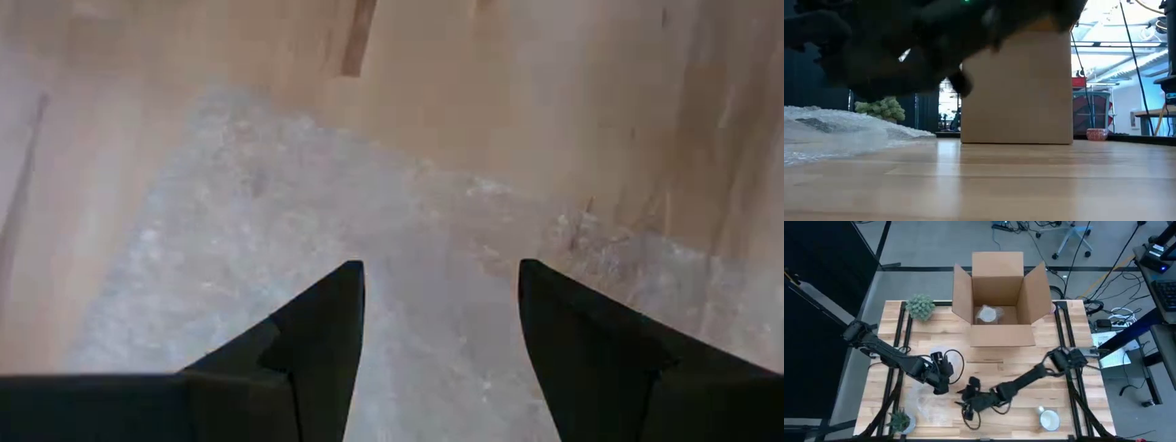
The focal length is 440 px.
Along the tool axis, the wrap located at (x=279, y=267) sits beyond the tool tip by 3.3 inches.
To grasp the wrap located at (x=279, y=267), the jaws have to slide left.
